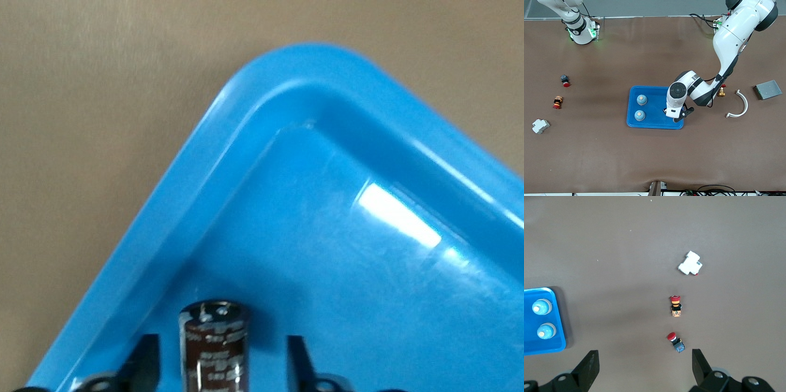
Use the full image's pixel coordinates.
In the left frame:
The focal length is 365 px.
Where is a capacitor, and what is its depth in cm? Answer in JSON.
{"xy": [215, 364], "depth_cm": 13.8}
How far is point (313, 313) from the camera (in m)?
0.162
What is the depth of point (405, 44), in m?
0.142
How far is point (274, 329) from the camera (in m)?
0.165
